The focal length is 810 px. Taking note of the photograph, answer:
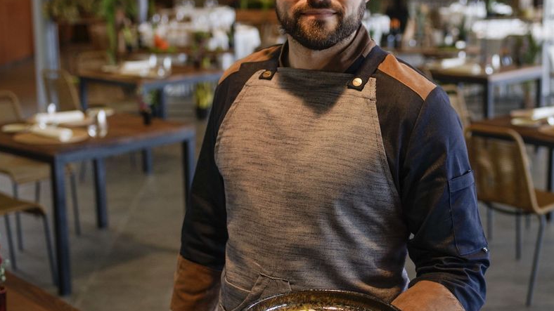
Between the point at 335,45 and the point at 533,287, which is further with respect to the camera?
the point at 533,287

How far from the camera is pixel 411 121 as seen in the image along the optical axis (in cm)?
141

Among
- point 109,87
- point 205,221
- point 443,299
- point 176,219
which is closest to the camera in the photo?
point 443,299

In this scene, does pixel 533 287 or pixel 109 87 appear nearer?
pixel 533 287

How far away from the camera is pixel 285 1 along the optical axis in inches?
56.0

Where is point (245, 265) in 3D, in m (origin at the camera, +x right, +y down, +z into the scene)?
(-0.06, 0.21, 1.57)

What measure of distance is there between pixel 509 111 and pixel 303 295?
831 cm

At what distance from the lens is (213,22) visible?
33.7ft

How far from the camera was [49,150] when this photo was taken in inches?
155

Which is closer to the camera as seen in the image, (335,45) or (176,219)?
(335,45)

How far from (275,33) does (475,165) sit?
5.34m

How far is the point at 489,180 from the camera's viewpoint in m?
3.99

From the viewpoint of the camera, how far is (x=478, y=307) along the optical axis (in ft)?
4.66

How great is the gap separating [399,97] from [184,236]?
602 mm

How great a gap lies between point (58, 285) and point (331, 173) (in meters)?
3.04

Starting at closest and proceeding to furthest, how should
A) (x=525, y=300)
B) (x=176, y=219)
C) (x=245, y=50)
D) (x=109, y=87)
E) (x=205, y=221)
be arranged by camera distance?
(x=205, y=221), (x=525, y=300), (x=176, y=219), (x=109, y=87), (x=245, y=50)

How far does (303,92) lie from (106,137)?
2.83m

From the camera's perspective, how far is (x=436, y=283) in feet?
4.54

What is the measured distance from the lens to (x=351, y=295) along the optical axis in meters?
1.40

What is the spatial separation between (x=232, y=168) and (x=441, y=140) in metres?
0.41

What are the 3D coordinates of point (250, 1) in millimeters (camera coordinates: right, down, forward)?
(-272, -1600, 8359)

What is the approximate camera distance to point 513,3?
10964 mm

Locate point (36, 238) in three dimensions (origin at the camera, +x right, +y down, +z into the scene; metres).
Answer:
(-1.46, 0.50, 5.05)
